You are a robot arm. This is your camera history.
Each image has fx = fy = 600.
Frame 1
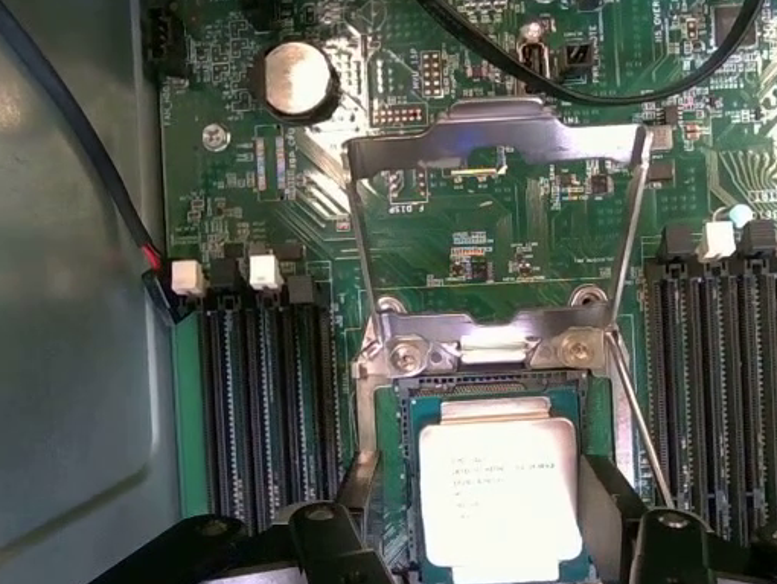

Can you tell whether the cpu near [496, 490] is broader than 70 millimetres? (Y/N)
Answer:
N
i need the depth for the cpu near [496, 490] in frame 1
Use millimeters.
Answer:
156 millimetres
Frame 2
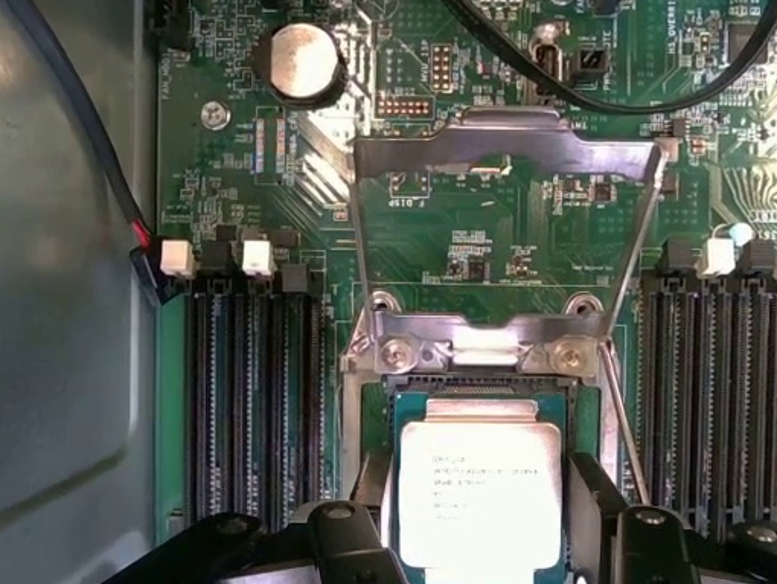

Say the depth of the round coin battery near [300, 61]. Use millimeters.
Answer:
160 millimetres
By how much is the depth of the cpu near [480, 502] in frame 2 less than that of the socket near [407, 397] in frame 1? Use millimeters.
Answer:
29 millimetres
